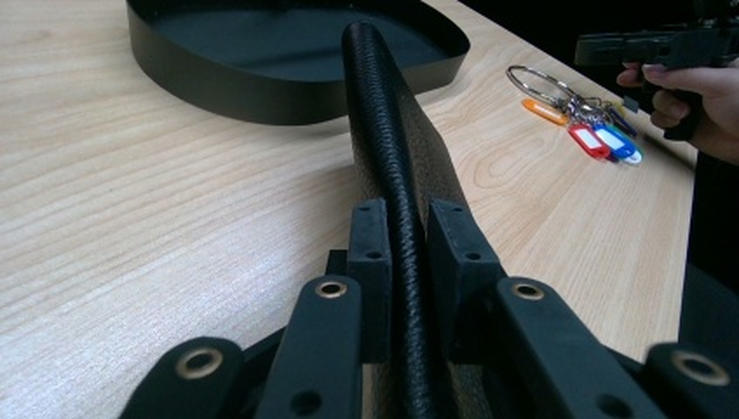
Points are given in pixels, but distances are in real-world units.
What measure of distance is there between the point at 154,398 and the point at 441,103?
0.305 meters

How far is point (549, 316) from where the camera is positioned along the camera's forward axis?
6.3cm

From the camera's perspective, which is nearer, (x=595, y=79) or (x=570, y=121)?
(x=570, y=121)

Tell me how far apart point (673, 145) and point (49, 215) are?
572 millimetres

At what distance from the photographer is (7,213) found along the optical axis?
0.136m

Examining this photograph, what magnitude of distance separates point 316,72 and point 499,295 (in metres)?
0.253

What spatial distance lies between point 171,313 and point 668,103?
0.473 m

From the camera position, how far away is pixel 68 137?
0.168 meters

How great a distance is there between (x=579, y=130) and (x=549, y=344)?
1.200 feet

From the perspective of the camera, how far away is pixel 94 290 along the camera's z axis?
0.128 meters

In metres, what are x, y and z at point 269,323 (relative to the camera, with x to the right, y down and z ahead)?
(-0.037, 0.042, 0.140)

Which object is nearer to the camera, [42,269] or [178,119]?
[42,269]

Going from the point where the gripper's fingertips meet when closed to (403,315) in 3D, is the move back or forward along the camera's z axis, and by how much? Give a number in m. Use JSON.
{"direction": "back", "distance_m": 0.027}

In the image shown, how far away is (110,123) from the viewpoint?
18.2cm

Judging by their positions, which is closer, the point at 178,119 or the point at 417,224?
the point at 417,224

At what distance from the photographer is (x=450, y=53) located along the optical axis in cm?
38.6

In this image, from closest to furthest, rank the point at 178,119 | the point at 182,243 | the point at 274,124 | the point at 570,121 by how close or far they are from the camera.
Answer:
the point at 182,243 < the point at 178,119 < the point at 274,124 < the point at 570,121

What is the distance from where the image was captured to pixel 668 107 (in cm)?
38.3

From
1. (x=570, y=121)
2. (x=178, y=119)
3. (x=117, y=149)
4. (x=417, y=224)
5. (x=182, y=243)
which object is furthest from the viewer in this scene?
(x=570, y=121)

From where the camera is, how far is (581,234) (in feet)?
0.819

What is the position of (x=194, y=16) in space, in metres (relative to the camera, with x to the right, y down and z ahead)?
(-0.129, -0.142, 0.276)

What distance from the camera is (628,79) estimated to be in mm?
408

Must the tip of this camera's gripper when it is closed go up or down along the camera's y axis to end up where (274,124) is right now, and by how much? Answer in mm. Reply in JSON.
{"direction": "up", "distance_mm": 57}

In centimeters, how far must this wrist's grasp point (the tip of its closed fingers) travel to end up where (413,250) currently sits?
1.5

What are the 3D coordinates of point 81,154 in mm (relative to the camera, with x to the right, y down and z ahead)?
(-127, -24, 164)

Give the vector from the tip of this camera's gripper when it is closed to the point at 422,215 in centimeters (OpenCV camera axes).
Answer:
(0.7, -0.6, 0.4)

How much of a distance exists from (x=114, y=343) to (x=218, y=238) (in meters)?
0.053
